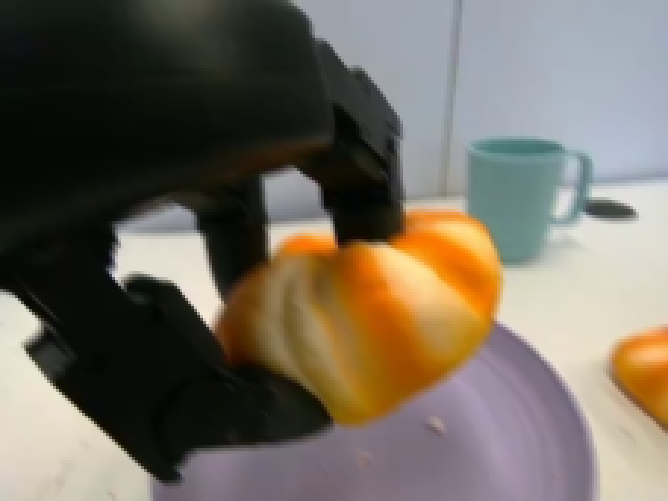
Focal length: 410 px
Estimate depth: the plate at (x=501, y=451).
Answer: 192 millimeters.
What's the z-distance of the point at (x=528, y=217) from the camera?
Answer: 333 millimeters.
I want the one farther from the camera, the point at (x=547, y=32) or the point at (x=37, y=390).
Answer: The point at (x=547, y=32).
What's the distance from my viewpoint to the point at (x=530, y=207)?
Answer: 328 millimeters.
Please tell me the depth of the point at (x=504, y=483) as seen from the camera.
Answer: 177 millimeters.
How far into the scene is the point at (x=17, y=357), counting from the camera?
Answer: 292 millimeters.
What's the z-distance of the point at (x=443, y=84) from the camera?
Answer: 448 millimeters.
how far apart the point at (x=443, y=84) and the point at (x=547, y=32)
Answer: 120 millimeters.
